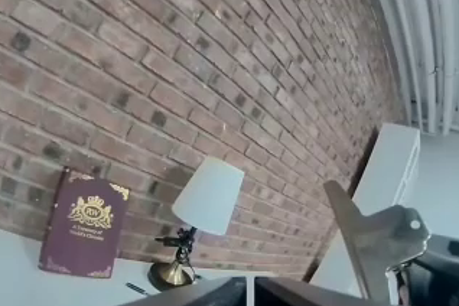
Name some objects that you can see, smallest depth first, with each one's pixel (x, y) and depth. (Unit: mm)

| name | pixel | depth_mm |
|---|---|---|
| maroon hardcover book | [85, 220] | 402 |
| table lamp | [207, 204] | 514 |
| white cabinet | [388, 178] | 1248 |

